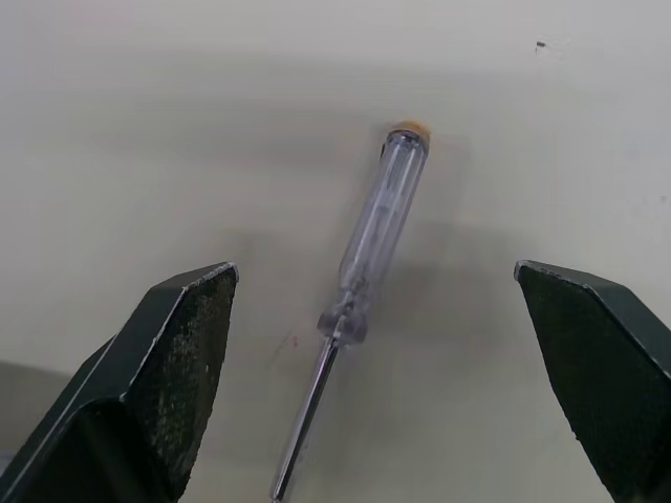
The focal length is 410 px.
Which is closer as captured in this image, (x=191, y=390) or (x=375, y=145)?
(x=191, y=390)

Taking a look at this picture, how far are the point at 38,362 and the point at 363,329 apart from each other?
9.2 cm

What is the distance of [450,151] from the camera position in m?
0.122

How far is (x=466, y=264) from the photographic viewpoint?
0.116 metres

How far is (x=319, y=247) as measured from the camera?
0.393 ft

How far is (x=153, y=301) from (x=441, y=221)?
0.080m

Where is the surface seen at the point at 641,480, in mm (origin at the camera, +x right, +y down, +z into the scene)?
(45, 34, 62)

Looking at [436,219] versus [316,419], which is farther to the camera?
[436,219]

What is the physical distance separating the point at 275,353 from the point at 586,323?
2.84 inches

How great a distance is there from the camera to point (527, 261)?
0.096 meters

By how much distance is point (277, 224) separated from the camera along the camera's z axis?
12.2cm

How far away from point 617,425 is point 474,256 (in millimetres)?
57

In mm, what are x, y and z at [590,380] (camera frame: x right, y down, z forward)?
(45, 23, 73)

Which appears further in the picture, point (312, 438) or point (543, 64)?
point (543, 64)

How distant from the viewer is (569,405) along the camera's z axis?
0.079 meters

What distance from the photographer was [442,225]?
0.119 metres

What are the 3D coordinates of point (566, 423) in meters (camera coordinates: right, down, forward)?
(0.045, 0.034, 0.082)

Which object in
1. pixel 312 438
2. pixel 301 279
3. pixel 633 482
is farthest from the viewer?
pixel 301 279

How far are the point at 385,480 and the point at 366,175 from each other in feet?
0.263

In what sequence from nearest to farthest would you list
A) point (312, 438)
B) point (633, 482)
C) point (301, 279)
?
1. point (633, 482)
2. point (312, 438)
3. point (301, 279)

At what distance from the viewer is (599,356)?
70 mm

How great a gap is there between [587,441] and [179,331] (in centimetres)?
7.4

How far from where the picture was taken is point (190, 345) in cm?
7.1
